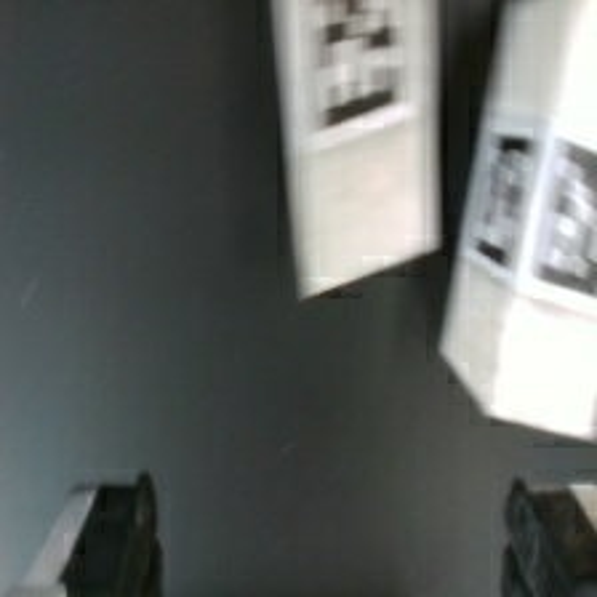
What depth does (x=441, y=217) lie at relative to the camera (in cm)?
13.2

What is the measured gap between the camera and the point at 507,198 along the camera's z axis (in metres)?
0.113

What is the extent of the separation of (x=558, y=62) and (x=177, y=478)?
12.5 centimetres

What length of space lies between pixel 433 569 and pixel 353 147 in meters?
0.096

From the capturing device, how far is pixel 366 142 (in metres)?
0.096

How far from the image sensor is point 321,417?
0.450 feet

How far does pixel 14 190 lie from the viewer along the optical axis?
120 millimetres

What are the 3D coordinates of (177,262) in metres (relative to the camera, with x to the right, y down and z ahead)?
(-0.038, -0.005, 0.127)

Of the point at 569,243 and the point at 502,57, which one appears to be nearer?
the point at 569,243

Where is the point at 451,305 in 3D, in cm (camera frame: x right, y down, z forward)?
(4.8, 0.2, 13.5)

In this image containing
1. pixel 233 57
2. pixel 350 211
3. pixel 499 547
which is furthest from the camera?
pixel 499 547

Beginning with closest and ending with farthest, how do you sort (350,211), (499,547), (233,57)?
(350,211) → (233,57) → (499,547)

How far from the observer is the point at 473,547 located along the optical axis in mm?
148

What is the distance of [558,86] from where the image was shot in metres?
0.100

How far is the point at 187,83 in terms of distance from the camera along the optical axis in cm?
12.1

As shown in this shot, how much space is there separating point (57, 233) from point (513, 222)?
0.126m

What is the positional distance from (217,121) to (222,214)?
0.050 ft

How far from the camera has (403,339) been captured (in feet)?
0.448

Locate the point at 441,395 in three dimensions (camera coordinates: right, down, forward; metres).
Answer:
(0.046, 0.019, 0.140)

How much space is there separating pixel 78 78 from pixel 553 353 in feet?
0.438

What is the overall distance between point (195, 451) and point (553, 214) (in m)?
0.108

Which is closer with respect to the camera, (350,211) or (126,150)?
(350,211)

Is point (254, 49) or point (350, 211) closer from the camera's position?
point (350, 211)
